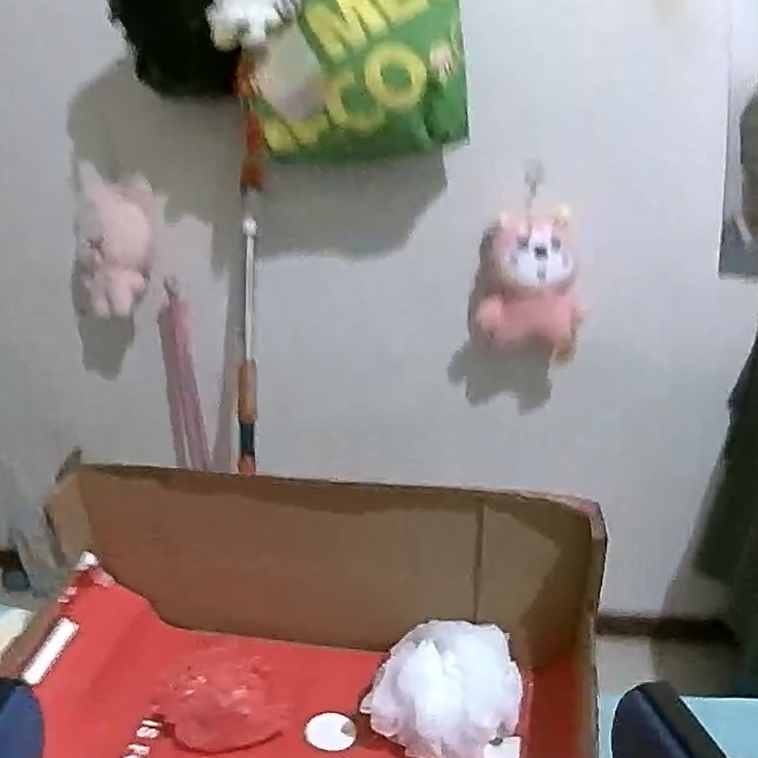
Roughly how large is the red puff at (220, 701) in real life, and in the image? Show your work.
True size ≈ 6.3 cm
Opposite edges: (196, 653), (243, 746)
Apparent size = √((243 - 196)² + (746 - 653)²) = 104 px
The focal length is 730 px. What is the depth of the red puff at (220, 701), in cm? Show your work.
Distance from the camera = focal length · true size / apparent size = 730 · 6.3 / 104 = 44.2 cm
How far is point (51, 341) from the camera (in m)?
1.471
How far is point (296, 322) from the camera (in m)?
1.316
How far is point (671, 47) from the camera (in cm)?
90.9
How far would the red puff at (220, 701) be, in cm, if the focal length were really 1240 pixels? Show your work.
Distance from the camera = focal length · true size / apparent size = 1240 · 6.3 / 104 = 75.1 cm
